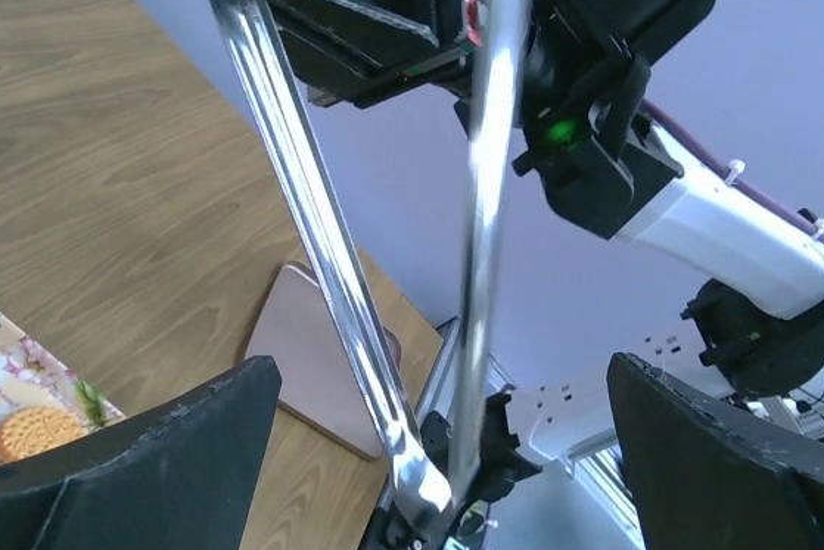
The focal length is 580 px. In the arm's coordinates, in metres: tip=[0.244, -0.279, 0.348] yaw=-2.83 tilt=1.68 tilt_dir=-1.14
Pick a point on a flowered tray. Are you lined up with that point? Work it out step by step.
Flowered tray: pixel (15, 373)
Where the gripper would land if lowered straight down: below the image
Error right in the image: about -0.073 m
Error up in the image: about 0.157 m
Image right, in the arm's axes = (cos(yaw), sin(yaw)) = (cos(-2.83), sin(-2.83)) = (-0.952, -0.307)
Image up, in the arm's axes = (-sin(yaw), cos(yaw)) = (0.307, -0.952)
Move = error right * image right + error up * image up = -0.073 * (-0.952, -0.307) + 0.157 * (0.307, -0.952) = (0.118, -0.127) m
Target = tip + move = (0.244, -0.279) + (0.118, -0.127) = (0.362, -0.406) m
Distance to move = sqrt(0.118^2 + (-0.127)^2) = 0.173 m
Lined up (within 0.02 m)? 0.173 >= 0.02, so no
